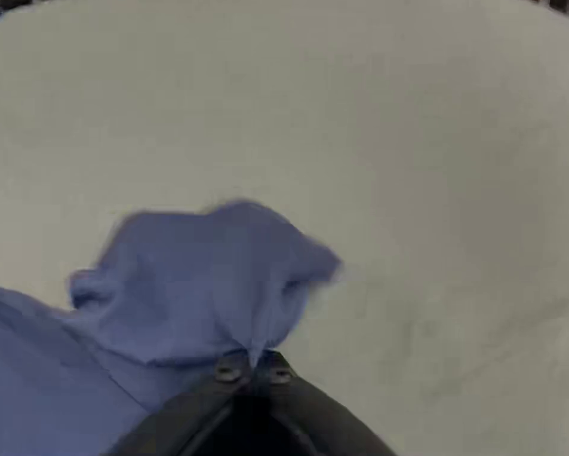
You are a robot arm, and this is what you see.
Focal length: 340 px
Question: How far off is the spot at pixel (171,140) from the spot at pixel (525,218)?
[A] 33.0 centimetres
[B] 18.7 centimetres
[C] 10.7 centimetres
Answer: A

Question: How far off is the spot at pixel (457,154) from the spot at pixel (65,153)?
[A] 25.6 centimetres
[B] 38.9 centimetres
Answer: B

Question: How far off is the spot at pixel (398,382) from the spot at pixel (108,45)?
[A] 38.5 centimetres
[B] 26.1 centimetres
[C] 83.5 centimetres
[D] 56.7 centimetres
Answer: D

Question: Give the depth of the spot at pixel (525,218) relative to the camera.
[A] 40.5 centimetres
[B] 24.8 centimetres
Answer: B

Question: From where the camera is, is the spot at pixel (171,140) the more distant one compared to the spot at pixel (423,58)?
[A] Yes
[B] No
Answer: B

Question: Is it more than 30 centimetres from the camera to the spot at pixel (398,382)?
[A] Yes
[B] No
Answer: B

